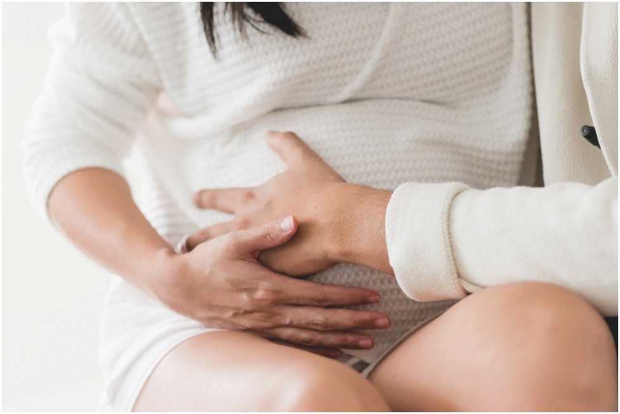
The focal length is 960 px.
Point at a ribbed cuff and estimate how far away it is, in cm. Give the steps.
Pixel: (423, 241)
Endpoints: (417, 184), (428, 300)
Size in the image = sqrt((428 - 417)^2 + (300 - 184)^2) = 117 px
True size ≈ 9.5 cm
Distance = focal length * true size / size in the image = 960 * 9.5 / 117 = 77.9 cm
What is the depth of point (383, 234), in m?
0.813
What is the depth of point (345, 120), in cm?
98.0
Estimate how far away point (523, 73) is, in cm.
101.2
